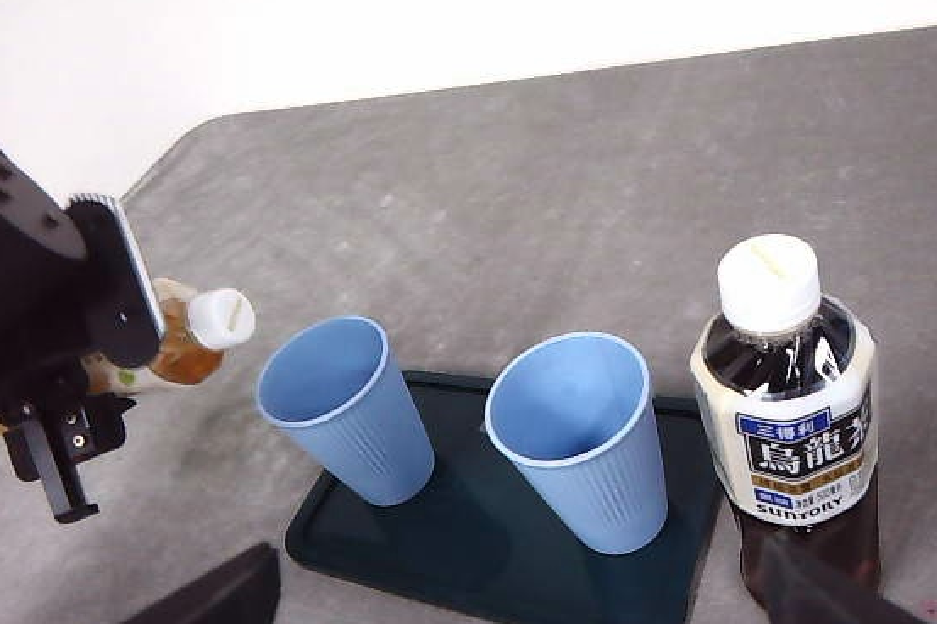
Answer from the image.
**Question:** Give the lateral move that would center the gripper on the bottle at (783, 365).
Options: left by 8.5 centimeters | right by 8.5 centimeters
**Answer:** right by 8.5 centimeters

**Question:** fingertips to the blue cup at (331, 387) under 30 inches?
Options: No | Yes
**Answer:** Yes

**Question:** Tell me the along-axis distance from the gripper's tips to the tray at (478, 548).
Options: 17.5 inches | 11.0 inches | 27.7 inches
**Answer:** 11.0 inches

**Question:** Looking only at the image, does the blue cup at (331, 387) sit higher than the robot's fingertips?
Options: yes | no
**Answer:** yes

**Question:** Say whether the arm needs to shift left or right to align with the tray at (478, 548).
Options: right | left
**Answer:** left

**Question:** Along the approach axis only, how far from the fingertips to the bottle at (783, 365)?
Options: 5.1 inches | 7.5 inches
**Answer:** 5.1 inches

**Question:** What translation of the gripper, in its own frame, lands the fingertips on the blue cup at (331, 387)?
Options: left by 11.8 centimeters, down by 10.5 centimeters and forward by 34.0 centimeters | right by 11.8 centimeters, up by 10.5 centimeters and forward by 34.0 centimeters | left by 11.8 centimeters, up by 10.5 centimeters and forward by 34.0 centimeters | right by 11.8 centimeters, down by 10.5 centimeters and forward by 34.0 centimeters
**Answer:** left by 11.8 centimeters, down by 10.5 centimeters and forward by 34.0 centimeters

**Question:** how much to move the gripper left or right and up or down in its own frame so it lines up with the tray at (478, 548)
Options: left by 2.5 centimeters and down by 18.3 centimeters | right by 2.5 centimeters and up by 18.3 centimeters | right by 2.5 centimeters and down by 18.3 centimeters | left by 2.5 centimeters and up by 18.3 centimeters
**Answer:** left by 2.5 centimeters and down by 18.3 centimeters

